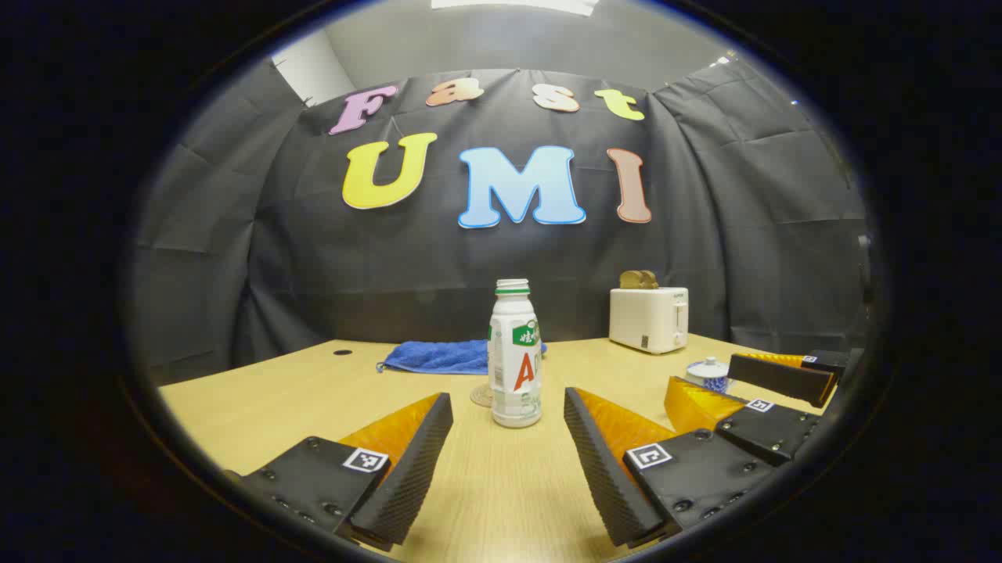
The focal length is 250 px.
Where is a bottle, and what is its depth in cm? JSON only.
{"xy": [514, 356], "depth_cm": 26.4}
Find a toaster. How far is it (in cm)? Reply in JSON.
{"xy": [649, 318], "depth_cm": 52.2}
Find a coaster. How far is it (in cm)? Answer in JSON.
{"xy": [481, 396], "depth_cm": 37.3}
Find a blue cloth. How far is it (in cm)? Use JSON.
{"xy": [438, 356], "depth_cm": 51.7}
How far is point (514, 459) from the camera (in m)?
0.210
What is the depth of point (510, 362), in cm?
26.5
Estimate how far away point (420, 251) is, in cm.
68.1
